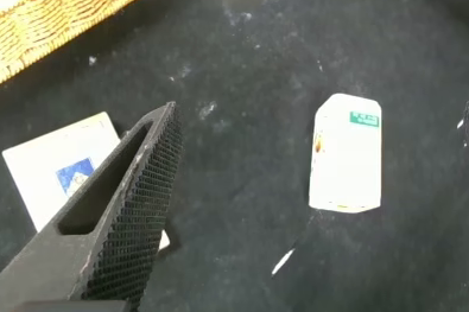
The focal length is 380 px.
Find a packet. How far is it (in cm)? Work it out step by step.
Location: (348, 153)
Opposite edges: (312, 151), (381, 155)
Size in the image = √((381 - 312)² + (155 - 151)²) = 69 px
Physical size ≈ 5.1 cm
Depth = focal length × physical size / size in the image = 380 × 5.1 / 69 = 28.1 cm
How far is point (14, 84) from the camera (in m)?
0.256
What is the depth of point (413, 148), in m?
0.335
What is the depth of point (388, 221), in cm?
30.5
